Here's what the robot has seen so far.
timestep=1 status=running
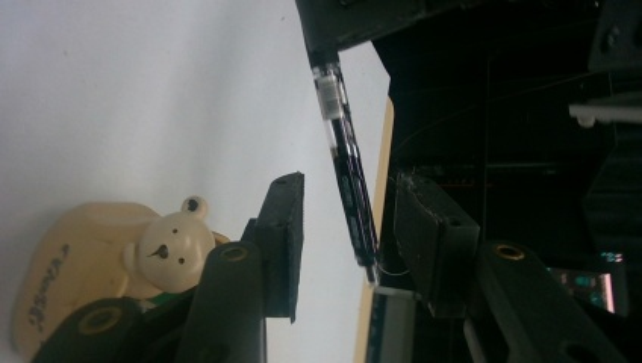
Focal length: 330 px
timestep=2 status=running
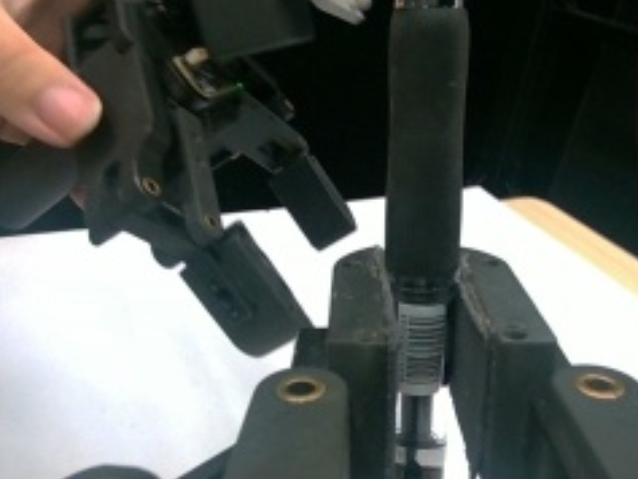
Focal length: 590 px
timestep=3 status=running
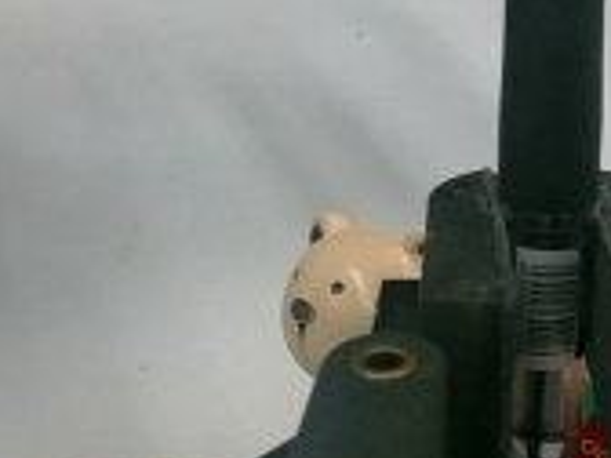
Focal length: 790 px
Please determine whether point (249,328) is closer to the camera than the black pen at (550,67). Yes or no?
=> no
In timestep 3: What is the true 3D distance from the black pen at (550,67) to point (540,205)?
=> 1.6 centimetres
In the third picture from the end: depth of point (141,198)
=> 20.3 centimetres
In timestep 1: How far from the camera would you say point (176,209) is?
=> 22.3 centimetres
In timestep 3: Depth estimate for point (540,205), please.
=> 8.9 centimetres
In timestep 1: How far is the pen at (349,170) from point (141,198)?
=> 14.2 centimetres
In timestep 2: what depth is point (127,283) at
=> 41.1 centimetres
